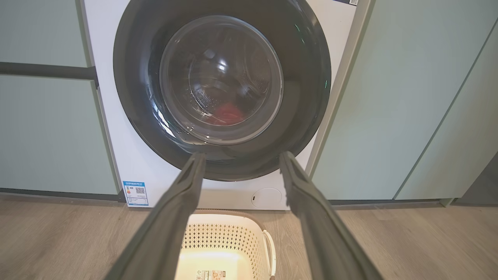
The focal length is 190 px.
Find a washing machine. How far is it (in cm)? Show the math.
Location: (216, 67)
Endpoints: (101, 104), (327, 104)
Size in pixels = 327 − 101 = 226 px
Real size ≈ 56.6 cm
Distance = focal length × real size ÷ size in pixels = 190 × 56.6 ÷ 226 = 47.6 cm
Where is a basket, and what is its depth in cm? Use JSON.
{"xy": [227, 253], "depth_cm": 58.1}
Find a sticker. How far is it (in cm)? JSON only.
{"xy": [135, 191], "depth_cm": 63.9}
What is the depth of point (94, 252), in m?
0.548
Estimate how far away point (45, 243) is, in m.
0.555
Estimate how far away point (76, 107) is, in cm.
48.9
